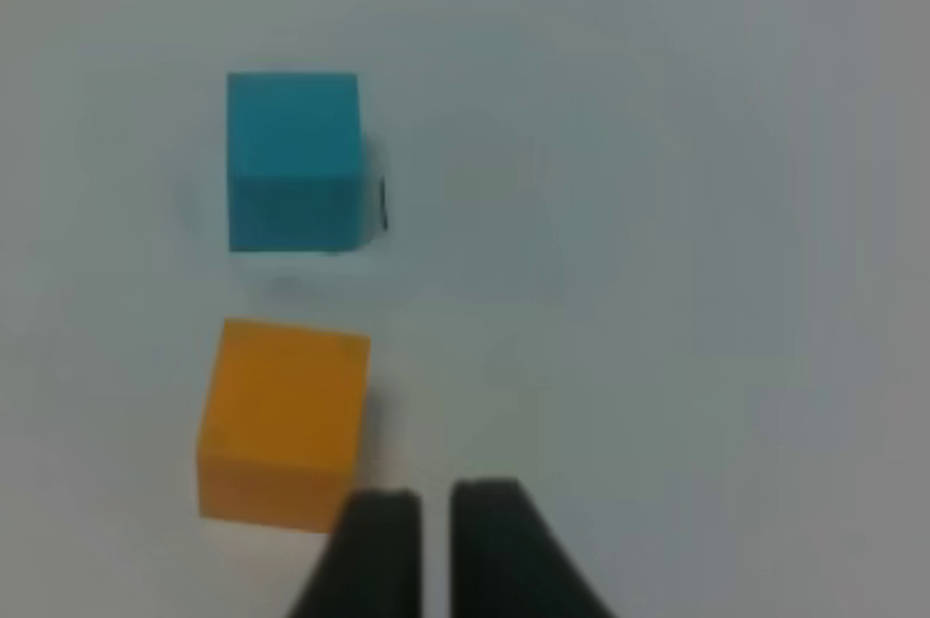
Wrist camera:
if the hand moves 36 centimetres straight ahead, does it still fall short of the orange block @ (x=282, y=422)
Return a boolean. False
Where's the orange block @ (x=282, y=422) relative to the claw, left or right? Left.
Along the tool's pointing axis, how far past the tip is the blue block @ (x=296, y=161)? Roughly 28.3 centimetres.
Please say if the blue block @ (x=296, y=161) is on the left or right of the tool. Left.
